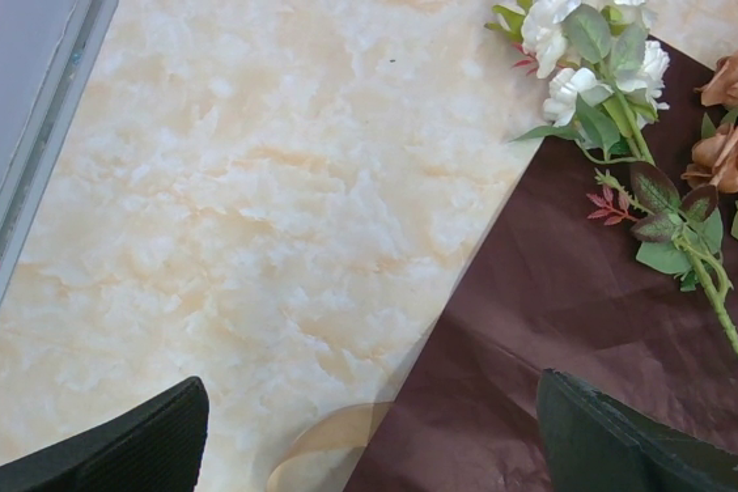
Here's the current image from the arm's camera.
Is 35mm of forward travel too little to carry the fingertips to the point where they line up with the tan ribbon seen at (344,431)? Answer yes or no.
yes
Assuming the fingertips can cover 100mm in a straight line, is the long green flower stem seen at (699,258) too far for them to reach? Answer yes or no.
yes
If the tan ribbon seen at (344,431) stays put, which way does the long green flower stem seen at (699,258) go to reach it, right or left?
left
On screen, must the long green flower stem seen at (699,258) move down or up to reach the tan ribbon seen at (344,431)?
down
